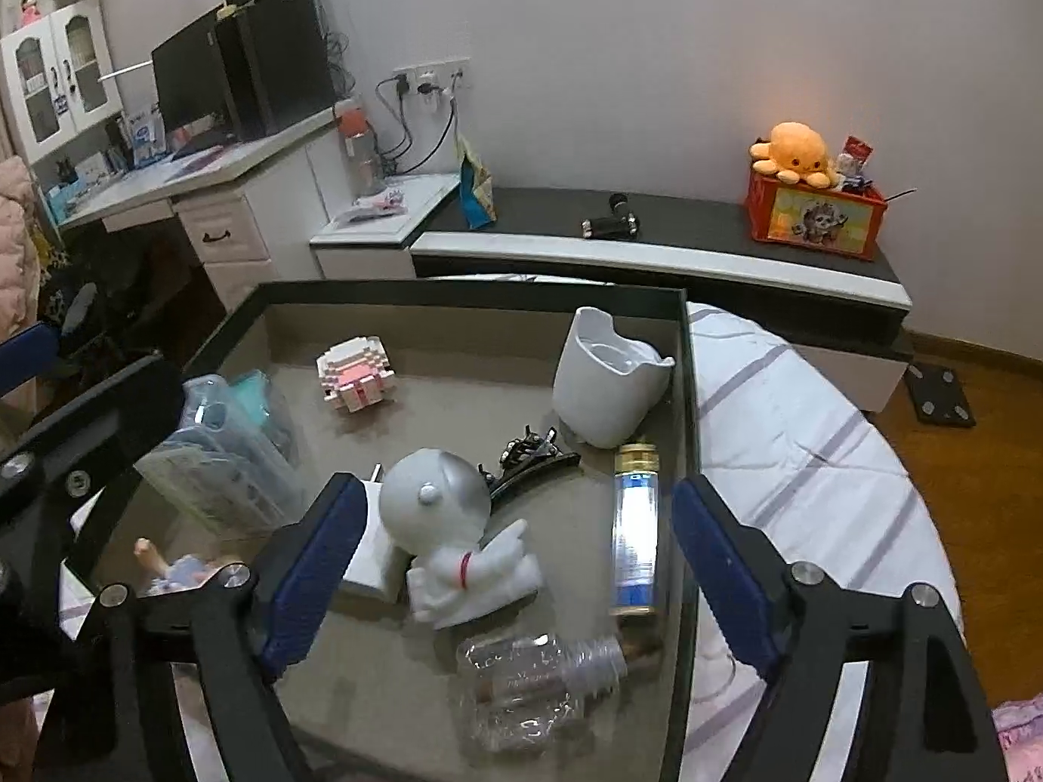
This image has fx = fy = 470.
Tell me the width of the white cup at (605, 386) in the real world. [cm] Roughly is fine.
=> Roughly 5 cm.
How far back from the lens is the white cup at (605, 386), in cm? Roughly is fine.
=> Around 21 cm.
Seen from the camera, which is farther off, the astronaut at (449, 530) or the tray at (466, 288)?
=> The more distant is the tray.
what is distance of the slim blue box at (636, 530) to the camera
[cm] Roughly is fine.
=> That's 17 cm.
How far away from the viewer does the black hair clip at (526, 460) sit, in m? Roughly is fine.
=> It's about 0.22 m away.
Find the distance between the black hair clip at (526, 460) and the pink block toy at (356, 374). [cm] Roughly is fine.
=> ~11 cm
